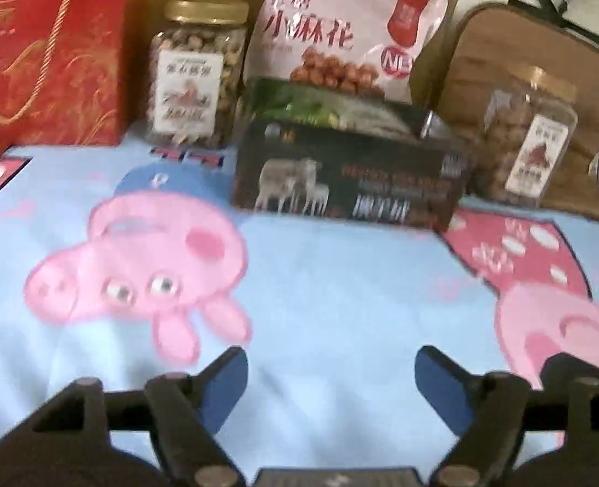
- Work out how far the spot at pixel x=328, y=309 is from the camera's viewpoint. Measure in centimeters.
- ~26.5 centimetres
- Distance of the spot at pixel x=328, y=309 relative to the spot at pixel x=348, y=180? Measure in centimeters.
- ~11.2 centimetres
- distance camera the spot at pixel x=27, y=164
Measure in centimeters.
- ~32.9 centimetres
